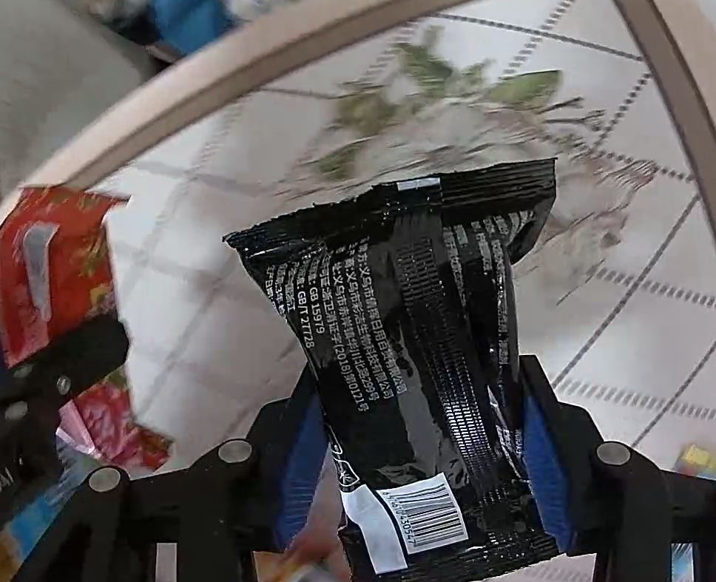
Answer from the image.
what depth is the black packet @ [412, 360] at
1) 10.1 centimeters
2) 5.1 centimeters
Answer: 1)
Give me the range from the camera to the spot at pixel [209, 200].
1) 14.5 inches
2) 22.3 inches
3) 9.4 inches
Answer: 3)
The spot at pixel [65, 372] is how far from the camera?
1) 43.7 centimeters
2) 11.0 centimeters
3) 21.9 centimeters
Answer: 2)
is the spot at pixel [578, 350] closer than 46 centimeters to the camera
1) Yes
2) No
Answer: 1)
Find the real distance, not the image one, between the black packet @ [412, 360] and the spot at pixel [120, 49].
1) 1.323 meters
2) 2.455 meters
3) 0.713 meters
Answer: 3)
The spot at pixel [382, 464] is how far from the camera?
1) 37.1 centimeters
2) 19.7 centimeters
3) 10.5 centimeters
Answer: 3)
